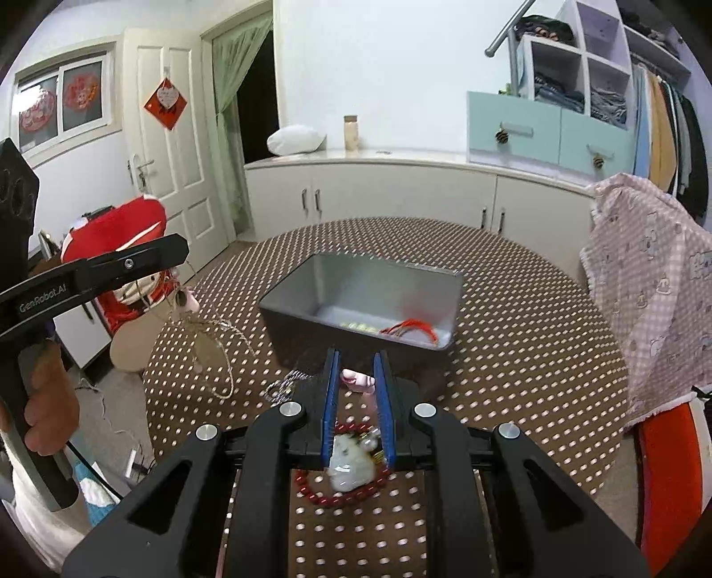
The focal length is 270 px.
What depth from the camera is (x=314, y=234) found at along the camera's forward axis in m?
0.479

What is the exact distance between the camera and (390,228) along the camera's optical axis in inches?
19.13

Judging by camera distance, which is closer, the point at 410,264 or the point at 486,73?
the point at 410,264

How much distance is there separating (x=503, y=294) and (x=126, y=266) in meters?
0.354

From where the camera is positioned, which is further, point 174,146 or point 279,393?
point 174,146

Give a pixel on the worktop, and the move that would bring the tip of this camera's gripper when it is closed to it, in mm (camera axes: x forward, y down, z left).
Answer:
[512,356], offset (90, 25, -144)

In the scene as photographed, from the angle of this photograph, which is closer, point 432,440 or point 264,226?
point 432,440

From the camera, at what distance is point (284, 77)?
128.8 cm

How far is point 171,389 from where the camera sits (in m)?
0.201

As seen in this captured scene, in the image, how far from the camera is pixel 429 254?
0.396 m

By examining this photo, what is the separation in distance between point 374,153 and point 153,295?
110.6 centimetres

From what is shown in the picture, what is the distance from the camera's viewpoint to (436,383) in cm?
16.6

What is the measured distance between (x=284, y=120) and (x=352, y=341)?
1756 millimetres

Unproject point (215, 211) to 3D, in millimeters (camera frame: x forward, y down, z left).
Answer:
(2034, -655, 1174)

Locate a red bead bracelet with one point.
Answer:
(332, 494)

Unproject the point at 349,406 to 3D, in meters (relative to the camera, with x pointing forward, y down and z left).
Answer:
(0.194, 0.088, 0.004)

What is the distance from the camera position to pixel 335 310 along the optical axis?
0.946ft

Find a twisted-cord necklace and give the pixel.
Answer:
(214,351)

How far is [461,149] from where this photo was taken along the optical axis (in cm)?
116.7

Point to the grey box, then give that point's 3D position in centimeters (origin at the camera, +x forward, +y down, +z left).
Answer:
[356, 307], at (28.0, 1.8, -0.1)

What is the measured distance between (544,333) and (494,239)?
9.44 inches
